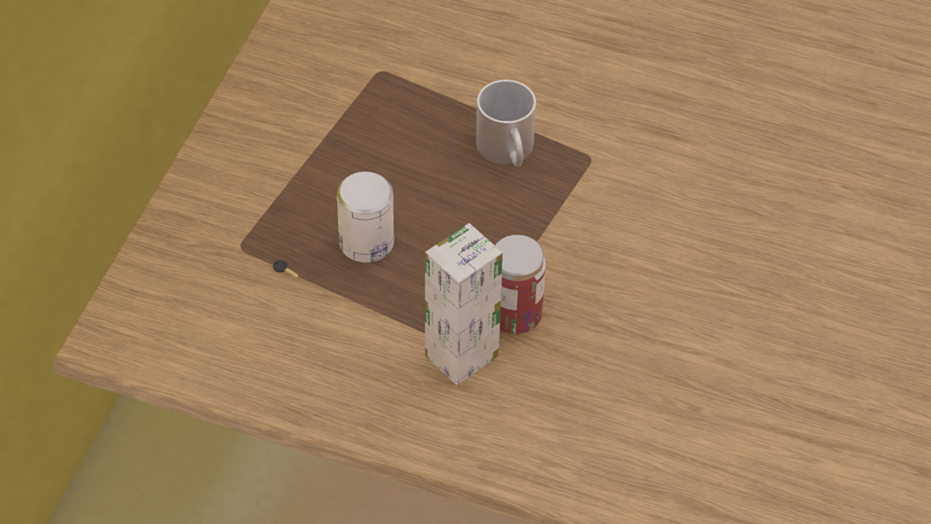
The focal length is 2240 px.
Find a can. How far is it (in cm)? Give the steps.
Pixel: (365, 217)
Edge pixels: (363, 171), (367, 262)
Span in pixels = √((367 − 363)² + (262 − 171)²) = 91 px
Real span ≈ 12.5 cm
Distance from the camera = focal length × real span / span in pixels = 2240 × 12.5 / 91 = 307.7 cm
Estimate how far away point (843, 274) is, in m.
3.03
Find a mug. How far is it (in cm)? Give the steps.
Pixel: (505, 121)
Edge pixels: (504, 164), (507, 80)
Span in pixels = √((507 − 504)² + (164 − 80)²) = 84 px
Real span ≈ 11.7 cm
Distance from the camera = focal length × real span / span in pixels = 2240 × 11.7 / 84 = 312.0 cm
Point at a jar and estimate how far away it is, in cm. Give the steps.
Pixel: (521, 284)
Edge pixels: (501, 285), (544, 282)
Span in pixels = √((544 − 501)² + (285 − 282)²) = 43 px
Real span ≈ 5.7 cm
Distance from the camera = focal length × real span / span in pixels = 2240 × 5.7 / 43 = 296.9 cm
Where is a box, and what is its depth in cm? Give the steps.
Pixel: (462, 303)
Edge pixels: (425, 304), (500, 304)
Span in pixels = 500 − 425 = 75 px
Real span ≈ 9.5 cm
Distance from the camera = focal length × real span / span in pixels = 2240 × 9.5 / 75 = 283.7 cm
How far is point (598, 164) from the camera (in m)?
3.15
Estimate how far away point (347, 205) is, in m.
2.95
